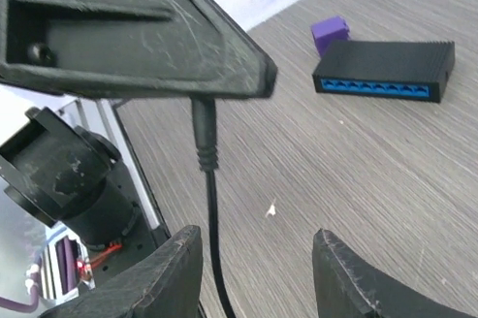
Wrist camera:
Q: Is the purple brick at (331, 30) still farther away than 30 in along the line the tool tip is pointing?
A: Nope
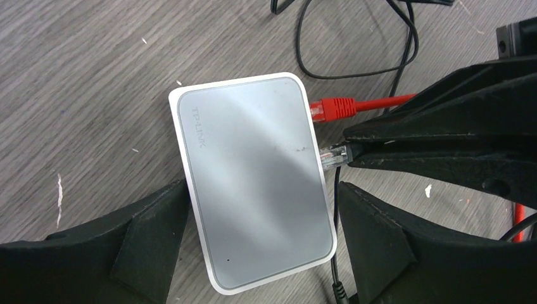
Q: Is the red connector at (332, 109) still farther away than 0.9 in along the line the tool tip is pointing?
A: Yep
